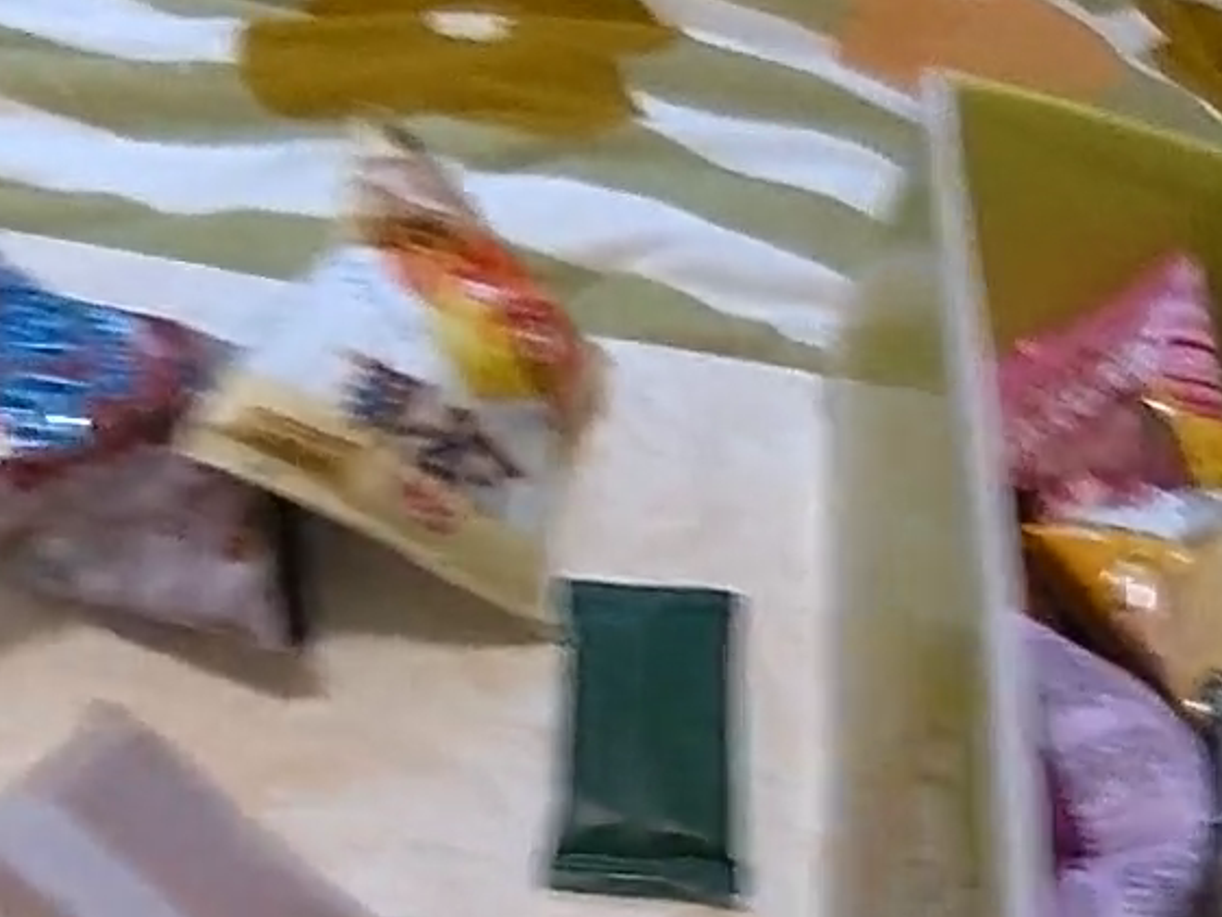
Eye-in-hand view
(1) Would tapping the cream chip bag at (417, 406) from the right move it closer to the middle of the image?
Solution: no
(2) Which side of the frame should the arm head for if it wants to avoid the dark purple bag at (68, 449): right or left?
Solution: right
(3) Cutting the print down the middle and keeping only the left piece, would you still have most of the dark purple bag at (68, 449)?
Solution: yes
